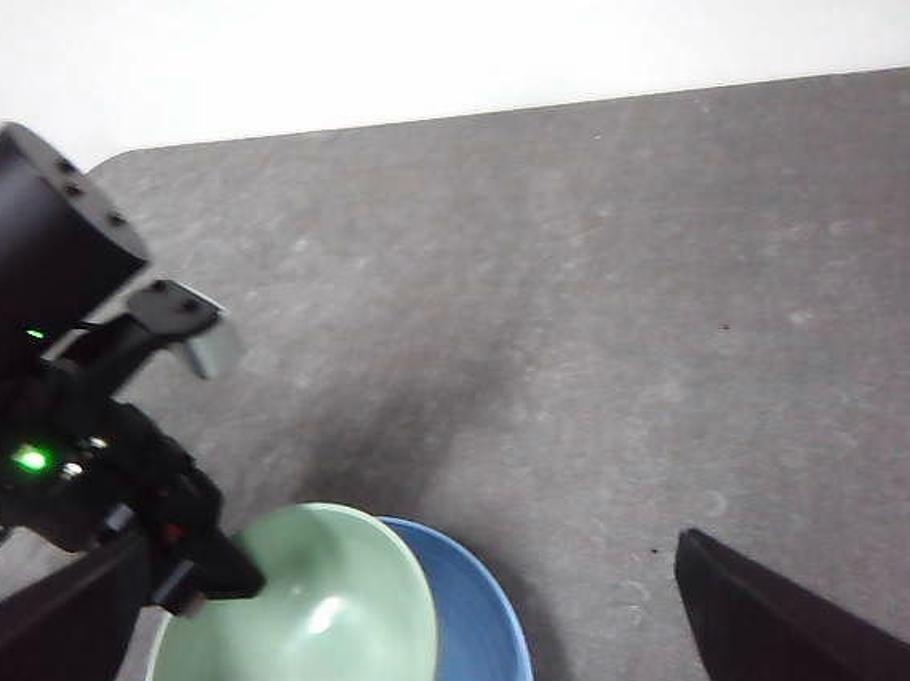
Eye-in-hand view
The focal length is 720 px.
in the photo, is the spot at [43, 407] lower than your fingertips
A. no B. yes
A
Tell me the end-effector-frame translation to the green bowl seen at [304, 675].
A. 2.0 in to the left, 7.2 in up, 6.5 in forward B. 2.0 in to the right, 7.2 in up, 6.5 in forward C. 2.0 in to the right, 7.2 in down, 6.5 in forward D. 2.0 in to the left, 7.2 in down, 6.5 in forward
D
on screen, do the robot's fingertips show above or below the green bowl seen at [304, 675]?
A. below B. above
B
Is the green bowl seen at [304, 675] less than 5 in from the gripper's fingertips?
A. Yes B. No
B
